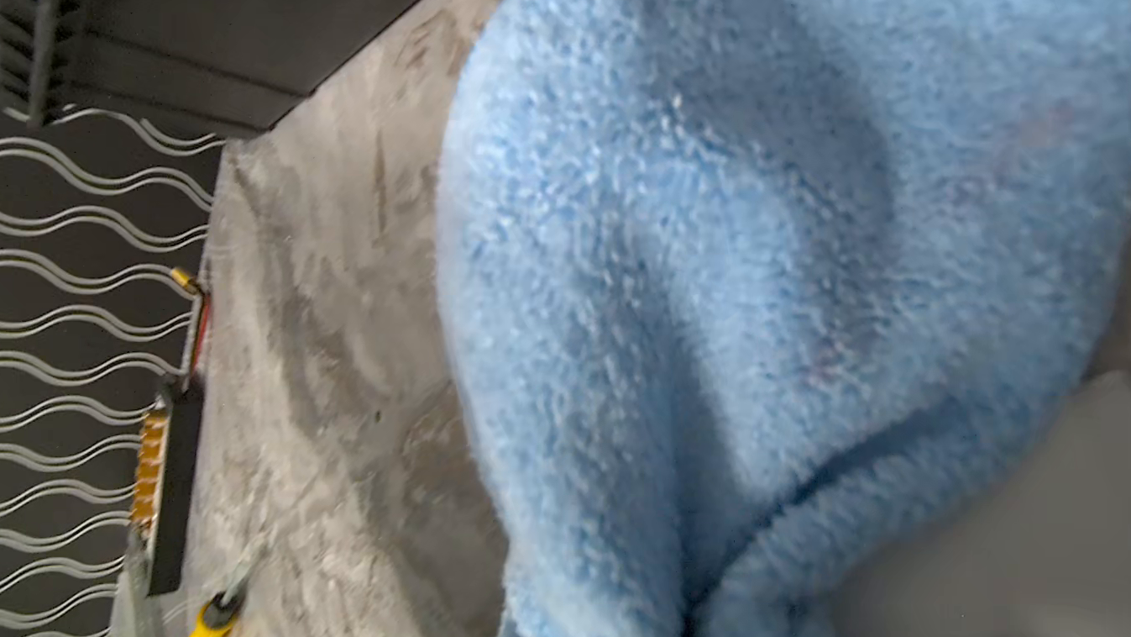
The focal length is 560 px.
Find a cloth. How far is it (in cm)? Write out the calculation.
Location: (814, 88)
Edge pixels: (442, 319), (1099, 333)
Span in the image = sqrt((1099 - 442)^2 + (333 - 319)^2) = 657 px
Actual span ≈ 10.3 cm
Distance = focal length * actual span / span in the image = 560 * 10.3 / 657 = 8.8 cm
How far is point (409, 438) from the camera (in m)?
0.208
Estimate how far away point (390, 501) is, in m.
0.216
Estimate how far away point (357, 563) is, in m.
0.231
